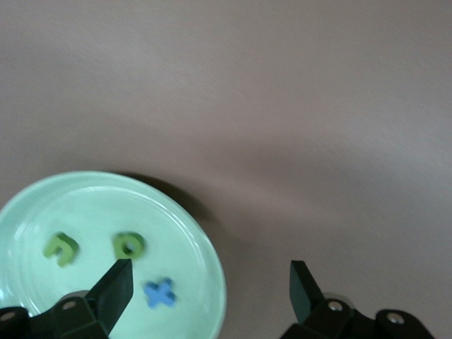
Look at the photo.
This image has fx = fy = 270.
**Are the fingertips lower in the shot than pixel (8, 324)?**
no

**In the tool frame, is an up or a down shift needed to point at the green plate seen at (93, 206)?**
up

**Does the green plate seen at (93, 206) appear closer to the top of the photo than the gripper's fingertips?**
yes

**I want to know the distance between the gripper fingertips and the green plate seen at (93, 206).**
around 127 millimetres

